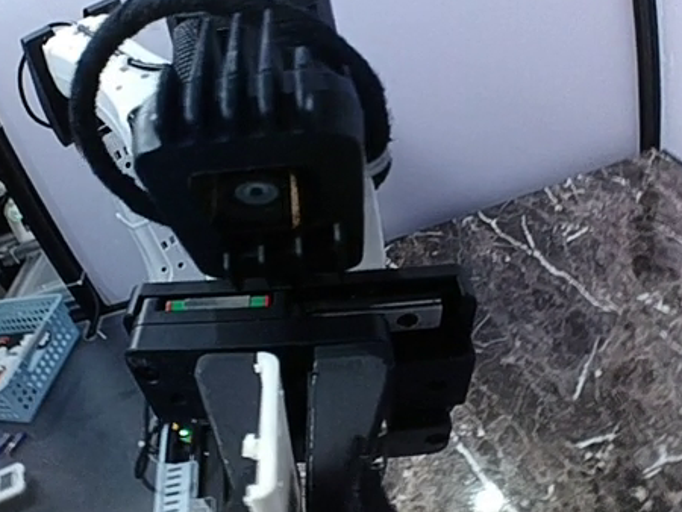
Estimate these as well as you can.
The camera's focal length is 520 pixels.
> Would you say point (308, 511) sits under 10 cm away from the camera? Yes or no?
Yes
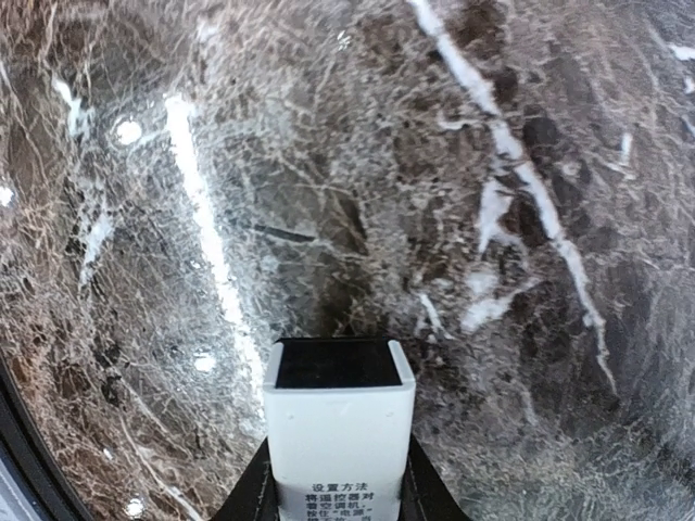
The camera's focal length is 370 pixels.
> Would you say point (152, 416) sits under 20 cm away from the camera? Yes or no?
Yes
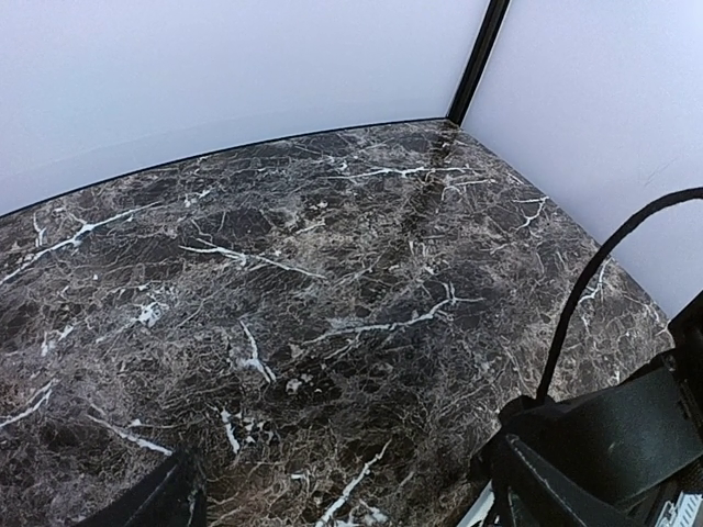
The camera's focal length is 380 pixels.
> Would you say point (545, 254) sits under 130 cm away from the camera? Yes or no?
Yes
